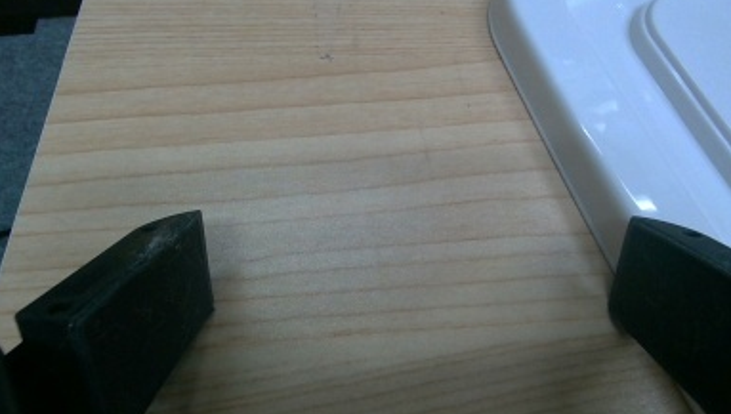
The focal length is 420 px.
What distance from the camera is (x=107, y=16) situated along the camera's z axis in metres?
0.138

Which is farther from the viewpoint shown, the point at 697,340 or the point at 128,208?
the point at 128,208

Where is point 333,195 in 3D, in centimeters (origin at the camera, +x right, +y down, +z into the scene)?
(-0.8, -0.3, 10.8)

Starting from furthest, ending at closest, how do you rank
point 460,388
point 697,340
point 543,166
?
point 543,166 → point 460,388 → point 697,340

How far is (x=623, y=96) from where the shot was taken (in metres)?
0.111

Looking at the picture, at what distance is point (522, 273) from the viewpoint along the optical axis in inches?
3.87

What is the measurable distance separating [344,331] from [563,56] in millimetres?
96

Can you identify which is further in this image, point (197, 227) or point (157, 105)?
point (157, 105)

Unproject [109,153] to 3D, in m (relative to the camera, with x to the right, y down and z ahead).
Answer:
(-0.070, -0.015, 0.114)

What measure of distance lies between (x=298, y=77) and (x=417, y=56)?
37mm

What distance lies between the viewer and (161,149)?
0.115m

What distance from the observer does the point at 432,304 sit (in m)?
0.095

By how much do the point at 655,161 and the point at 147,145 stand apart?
134 millimetres

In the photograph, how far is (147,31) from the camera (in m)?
0.135

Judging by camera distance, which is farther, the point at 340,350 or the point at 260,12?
the point at 260,12

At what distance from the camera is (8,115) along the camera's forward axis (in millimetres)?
873

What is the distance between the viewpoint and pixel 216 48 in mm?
131

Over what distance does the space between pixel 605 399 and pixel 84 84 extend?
16.1 cm

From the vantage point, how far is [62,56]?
952mm

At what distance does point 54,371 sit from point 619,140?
0.124 meters

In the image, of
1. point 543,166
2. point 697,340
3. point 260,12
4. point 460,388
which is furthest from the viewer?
point 260,12

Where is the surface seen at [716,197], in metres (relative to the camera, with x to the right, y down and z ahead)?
(0.092, -0.003, 0.106)

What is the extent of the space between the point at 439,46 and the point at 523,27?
2.5cm
